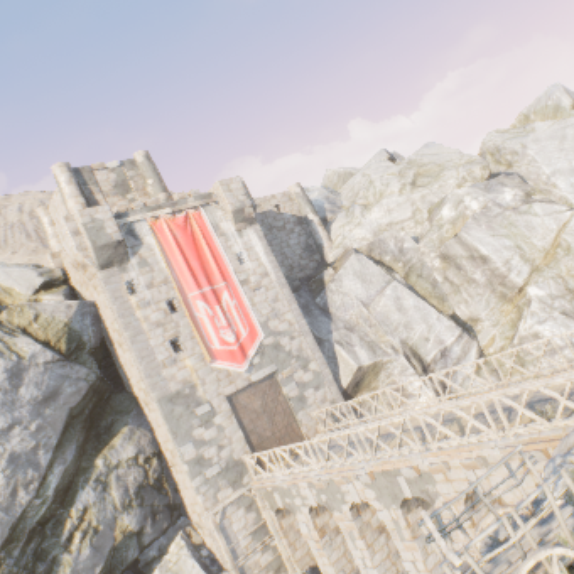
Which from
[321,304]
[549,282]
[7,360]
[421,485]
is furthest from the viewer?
[321,304]

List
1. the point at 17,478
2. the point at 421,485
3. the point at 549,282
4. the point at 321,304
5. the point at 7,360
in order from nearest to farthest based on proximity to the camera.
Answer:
the point at 421,485, the point at 17,478, the point at 7,360, the point at 549,282, the point at 321,304

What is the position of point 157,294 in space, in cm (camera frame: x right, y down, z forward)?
(-601, 20, 2744)

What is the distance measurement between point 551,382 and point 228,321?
18.7 m

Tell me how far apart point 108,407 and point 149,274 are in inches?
249

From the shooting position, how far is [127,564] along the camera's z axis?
962 inches

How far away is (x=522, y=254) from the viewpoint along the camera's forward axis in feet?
100.0

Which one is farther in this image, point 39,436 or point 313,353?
point 313,353

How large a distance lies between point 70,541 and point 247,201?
17.5 meters

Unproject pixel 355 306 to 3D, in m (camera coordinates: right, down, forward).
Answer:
(4.40, 1.08, 33.64)

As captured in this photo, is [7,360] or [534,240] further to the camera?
[534,240]

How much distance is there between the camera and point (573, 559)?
267 inches

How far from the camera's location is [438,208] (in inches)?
1375

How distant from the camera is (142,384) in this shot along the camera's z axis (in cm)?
2652

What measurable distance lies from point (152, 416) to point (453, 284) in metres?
18.8

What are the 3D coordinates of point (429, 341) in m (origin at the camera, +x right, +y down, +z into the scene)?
(8.62, 3.18, 31.81)

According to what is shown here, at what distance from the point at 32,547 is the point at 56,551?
2.79 ft

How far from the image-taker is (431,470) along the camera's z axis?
16.4 m

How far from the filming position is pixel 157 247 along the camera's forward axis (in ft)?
91.8

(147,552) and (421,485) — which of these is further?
(147,552)

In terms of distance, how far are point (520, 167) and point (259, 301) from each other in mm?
18908

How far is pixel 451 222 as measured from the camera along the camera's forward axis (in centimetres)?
3402

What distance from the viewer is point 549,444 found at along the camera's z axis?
12700 millimetres
